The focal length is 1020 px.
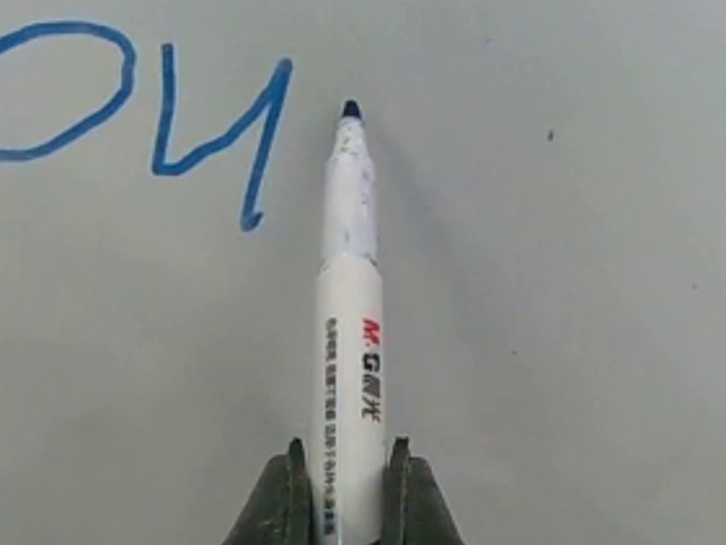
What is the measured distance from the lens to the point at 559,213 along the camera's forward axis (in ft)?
0.56

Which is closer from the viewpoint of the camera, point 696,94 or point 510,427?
point 696,94

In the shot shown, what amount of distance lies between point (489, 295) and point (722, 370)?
0.05 m

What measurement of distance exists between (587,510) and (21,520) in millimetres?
127

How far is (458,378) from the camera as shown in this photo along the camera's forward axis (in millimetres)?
192

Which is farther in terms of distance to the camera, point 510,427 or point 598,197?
point 510,427

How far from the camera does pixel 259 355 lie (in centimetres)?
19.5

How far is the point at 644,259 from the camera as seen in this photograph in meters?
0.17

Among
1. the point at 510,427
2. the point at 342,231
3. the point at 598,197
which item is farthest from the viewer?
the point at 510,427

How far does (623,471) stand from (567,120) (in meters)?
0.08

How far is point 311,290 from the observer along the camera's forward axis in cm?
18.6

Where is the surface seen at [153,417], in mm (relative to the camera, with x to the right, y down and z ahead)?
(-43, 30, 208)

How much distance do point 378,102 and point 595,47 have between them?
0.114 ft

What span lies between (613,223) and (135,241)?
8.5 centimetres

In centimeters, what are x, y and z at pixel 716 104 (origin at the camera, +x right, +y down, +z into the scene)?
(5.5, -2.6, 15.8)

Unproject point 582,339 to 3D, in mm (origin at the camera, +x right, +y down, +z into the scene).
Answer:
(40, 12, 184)

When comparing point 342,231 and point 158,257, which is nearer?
point 342,231

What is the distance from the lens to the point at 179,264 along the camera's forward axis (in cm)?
18.7

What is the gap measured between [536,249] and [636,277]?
0.061ft

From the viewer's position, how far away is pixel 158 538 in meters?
0.23

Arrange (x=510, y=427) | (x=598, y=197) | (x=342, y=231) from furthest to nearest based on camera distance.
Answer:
(x=510, y=427), (x=598, y=197), (x=342, y=231)

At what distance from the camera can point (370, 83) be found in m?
0.16

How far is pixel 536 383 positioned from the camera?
0.19m
